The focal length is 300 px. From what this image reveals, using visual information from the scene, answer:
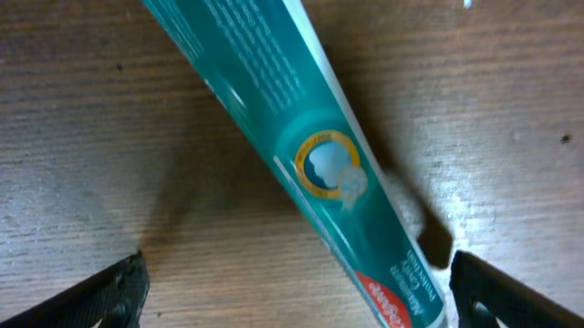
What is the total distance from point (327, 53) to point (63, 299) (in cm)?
8.5

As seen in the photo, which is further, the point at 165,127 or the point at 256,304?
the point at 256,304

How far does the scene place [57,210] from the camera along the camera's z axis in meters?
0.088

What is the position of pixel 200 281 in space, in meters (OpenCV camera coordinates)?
(-0.030, 0.040, 0.100)

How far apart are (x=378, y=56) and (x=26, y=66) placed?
0.089 meters

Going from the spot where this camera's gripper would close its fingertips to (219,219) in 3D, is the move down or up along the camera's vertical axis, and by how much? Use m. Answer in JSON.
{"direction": "up", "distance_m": 0.017}

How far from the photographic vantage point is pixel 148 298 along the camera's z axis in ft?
0.333

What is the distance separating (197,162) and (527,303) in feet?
0.285

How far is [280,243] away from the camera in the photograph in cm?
9.5

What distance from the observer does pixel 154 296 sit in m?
0.101

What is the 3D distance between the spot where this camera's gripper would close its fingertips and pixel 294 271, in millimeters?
5

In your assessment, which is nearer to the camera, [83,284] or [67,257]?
[83,284]

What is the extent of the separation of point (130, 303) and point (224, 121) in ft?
0.198

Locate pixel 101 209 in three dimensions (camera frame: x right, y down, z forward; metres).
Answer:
(-0.057, 0.014, 0.089)

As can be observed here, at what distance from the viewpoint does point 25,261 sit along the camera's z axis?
0.094 metres

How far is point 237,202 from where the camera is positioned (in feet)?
0.294

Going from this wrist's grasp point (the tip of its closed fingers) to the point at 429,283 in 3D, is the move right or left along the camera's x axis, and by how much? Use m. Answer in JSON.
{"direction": "right", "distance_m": 0.041}

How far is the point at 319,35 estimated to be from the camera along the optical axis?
7.4cm

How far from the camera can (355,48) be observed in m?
0.075

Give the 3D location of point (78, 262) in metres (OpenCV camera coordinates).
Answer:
(-0.069, 0.033, 0.095)

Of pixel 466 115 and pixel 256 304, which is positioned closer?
pixel 466 115

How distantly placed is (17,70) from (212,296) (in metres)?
0.086

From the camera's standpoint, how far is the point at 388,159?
86 mm

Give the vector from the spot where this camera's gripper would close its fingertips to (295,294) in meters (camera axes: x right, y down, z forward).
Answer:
(0.002, 0.011, 0.008)

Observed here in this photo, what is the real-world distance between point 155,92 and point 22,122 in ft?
0.123
